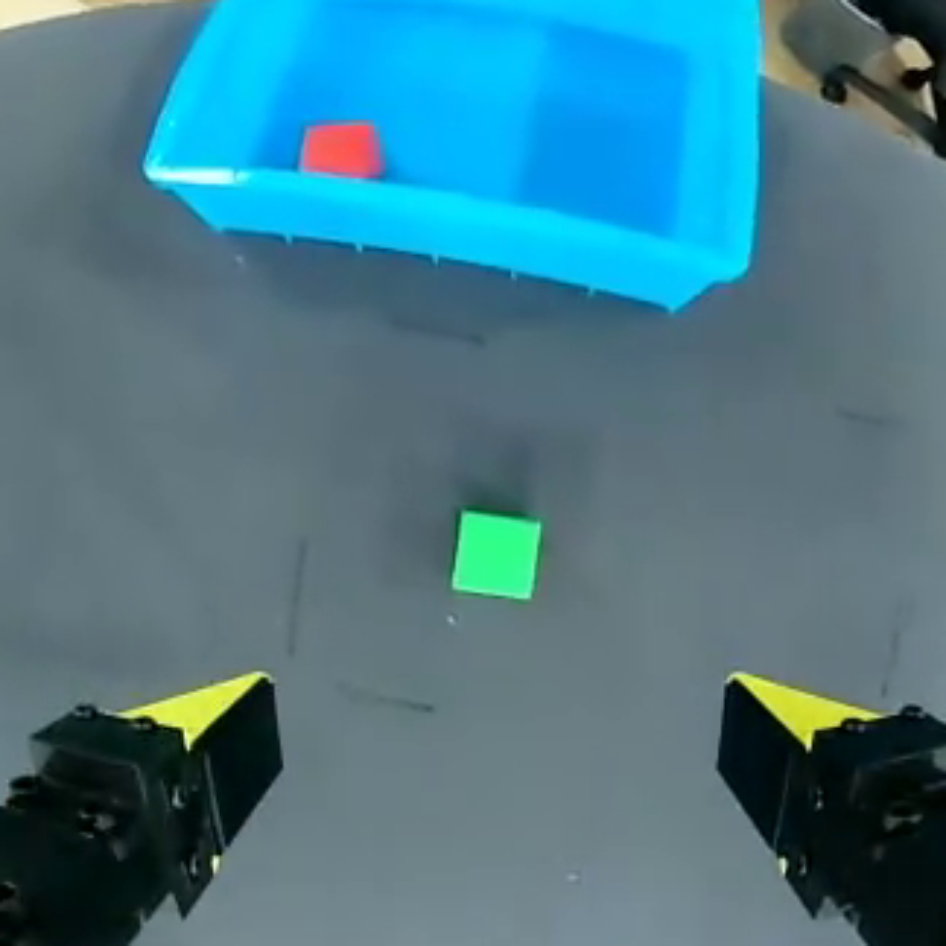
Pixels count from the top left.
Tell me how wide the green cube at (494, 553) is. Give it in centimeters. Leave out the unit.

3.1

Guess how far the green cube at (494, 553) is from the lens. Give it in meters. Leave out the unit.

0.226

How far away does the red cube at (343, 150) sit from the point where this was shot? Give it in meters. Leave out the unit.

0.221

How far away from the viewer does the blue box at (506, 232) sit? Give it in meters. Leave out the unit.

0.206

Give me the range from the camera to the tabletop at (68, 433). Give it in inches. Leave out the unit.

9.3

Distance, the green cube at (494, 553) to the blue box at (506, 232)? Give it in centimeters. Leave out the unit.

11.6

